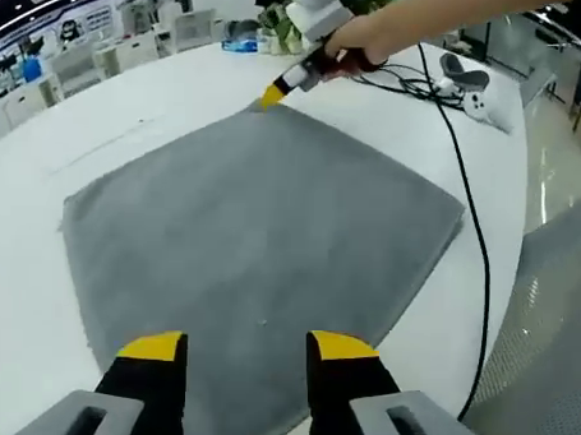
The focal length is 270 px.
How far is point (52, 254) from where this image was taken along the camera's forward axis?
0.214m

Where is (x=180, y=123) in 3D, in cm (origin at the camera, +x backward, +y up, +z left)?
(-40.6, 15.8, 18.0)

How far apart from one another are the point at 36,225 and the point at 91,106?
0.462 m

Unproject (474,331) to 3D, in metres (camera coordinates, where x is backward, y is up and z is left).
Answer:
(-0.177, -0.096, -0.160)

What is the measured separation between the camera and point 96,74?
68.87 inches

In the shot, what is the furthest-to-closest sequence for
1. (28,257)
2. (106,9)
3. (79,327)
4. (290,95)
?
(106,9), (290,95), (28,257), (79,327)

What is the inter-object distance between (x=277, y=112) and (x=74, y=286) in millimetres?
381

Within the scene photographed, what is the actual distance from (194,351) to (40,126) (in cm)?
80.6

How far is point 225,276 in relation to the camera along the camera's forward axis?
21.5 cm

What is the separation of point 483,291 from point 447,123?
358mm

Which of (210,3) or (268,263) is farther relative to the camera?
(210,3)

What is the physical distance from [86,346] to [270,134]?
34.1 centimetres

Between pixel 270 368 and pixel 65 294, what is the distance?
0.202m

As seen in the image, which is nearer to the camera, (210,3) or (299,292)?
(299,292)

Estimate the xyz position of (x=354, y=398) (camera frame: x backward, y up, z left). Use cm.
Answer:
(-6.7, -5.4, -2.1)

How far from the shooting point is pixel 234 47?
0.796 meters

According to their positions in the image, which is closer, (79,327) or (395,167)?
(79,327)

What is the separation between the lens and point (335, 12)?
25.4 centimetres

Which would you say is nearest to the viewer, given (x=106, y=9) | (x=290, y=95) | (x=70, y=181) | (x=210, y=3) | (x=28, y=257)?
(x=28, y=257)

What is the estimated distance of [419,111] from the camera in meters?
0.461

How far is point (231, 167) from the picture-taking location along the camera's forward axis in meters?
0.317

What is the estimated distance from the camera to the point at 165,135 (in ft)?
1.244

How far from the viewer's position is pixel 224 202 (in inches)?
10.81
